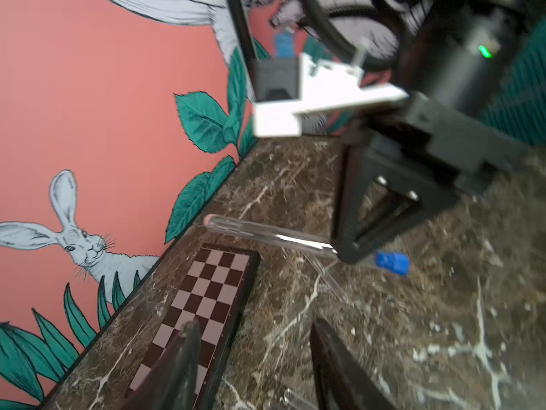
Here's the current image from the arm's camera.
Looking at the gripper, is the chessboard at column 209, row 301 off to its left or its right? Left
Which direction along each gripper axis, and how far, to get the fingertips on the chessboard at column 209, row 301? Left by 3.3 inches / down by 10.9 inches / forward by 9.8 inches
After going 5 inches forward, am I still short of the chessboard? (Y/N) Y
